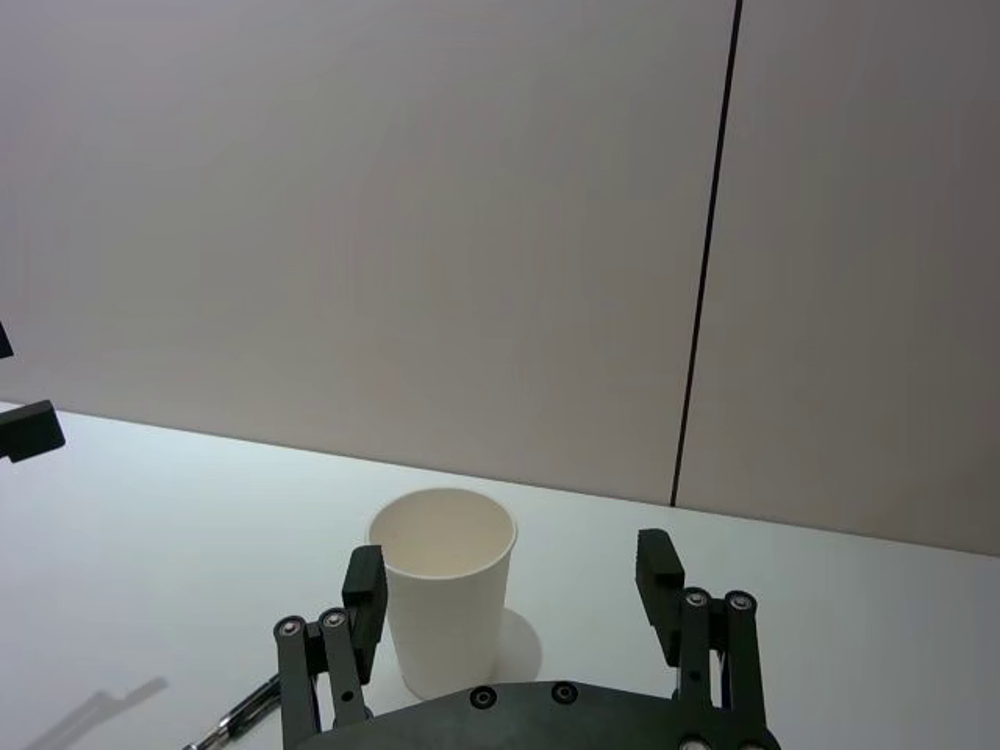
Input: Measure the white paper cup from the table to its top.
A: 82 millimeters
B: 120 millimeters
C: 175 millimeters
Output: B
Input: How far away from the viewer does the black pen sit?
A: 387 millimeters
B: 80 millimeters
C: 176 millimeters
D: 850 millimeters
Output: A
